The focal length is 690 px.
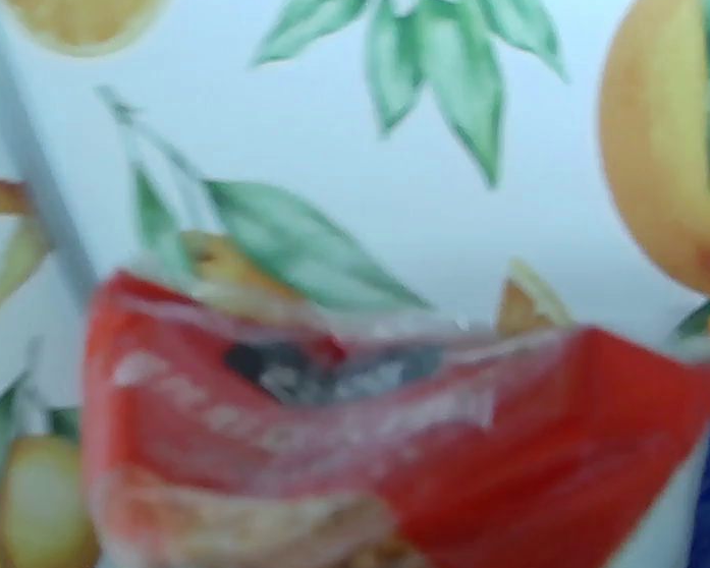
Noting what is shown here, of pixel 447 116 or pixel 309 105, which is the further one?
pixel 309 105

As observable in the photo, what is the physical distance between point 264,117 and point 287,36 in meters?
0.088

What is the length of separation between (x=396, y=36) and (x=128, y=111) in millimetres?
320

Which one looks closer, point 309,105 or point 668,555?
point 668,555

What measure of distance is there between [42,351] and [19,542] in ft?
0.845

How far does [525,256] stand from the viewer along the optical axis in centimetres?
59.5

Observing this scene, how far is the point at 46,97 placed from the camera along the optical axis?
728mm

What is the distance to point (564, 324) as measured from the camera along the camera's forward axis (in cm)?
60.9

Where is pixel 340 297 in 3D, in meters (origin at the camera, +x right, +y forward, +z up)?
(-0.015, 0.707, -0.014)

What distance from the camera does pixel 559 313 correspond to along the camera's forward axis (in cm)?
60.8

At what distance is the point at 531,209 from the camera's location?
1.871 ft

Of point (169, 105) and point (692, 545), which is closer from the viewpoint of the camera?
point (692, 545)

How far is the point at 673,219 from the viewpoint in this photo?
0.517m

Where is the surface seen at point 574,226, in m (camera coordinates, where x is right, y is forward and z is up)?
(0.191, 0.561, 0.048)

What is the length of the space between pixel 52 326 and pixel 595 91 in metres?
0.693

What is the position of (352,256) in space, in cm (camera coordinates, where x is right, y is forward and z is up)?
(-0.2, 67.4, 2.8)

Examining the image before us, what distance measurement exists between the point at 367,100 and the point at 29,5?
1.362 feet

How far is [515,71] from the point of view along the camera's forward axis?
51.4 cm

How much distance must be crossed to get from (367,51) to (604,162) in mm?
220

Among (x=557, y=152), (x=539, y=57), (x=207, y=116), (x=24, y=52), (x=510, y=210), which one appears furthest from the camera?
(x=24, y=52)

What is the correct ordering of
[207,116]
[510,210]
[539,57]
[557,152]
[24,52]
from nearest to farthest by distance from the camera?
[539,57]
[557,152]
[510,210]
[207,116]
[24,52]

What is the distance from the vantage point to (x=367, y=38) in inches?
21.66

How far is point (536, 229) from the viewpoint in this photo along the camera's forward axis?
578 millimetres
